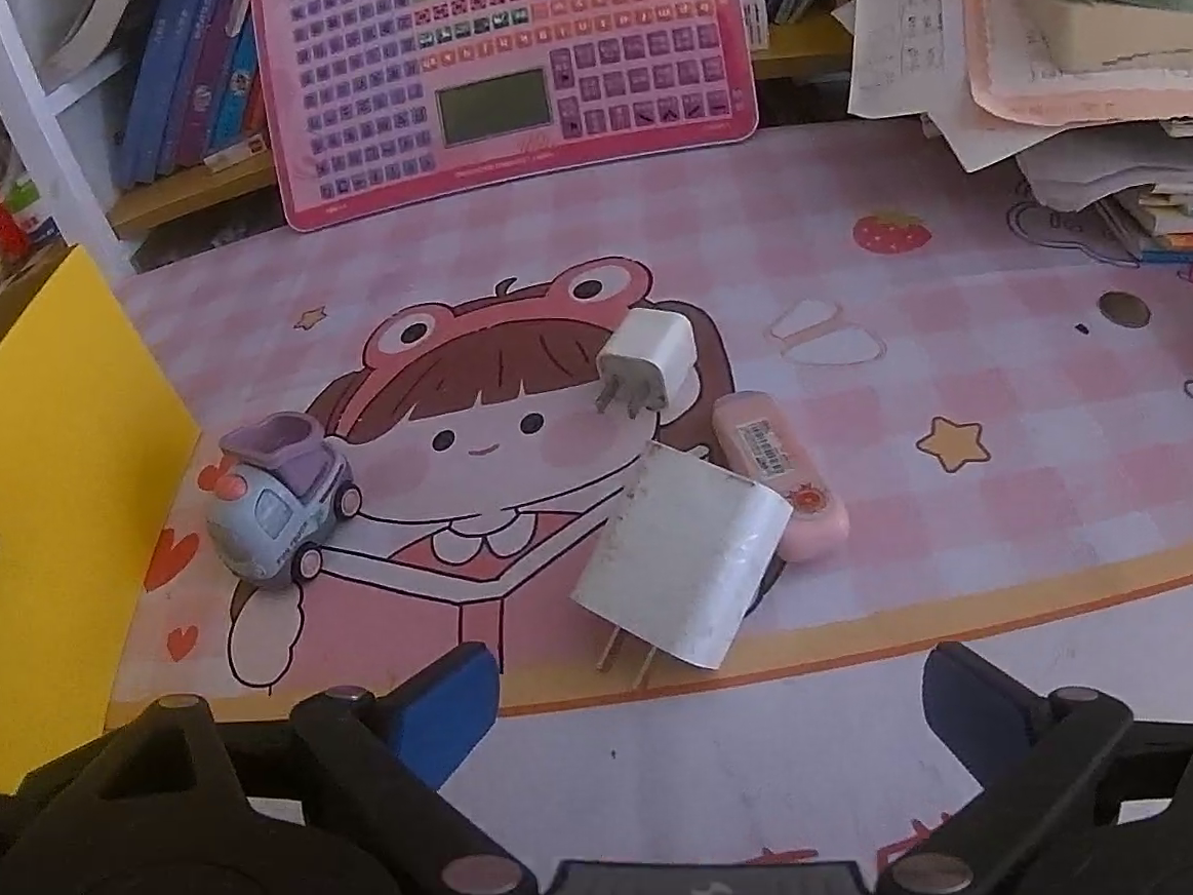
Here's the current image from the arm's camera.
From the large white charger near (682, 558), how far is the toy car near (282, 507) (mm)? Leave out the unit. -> 148
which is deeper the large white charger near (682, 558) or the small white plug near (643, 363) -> small white plug
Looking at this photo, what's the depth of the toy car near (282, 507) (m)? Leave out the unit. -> 0.240
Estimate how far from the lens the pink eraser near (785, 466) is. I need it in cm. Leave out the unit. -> 23.8
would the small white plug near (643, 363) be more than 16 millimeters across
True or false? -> True
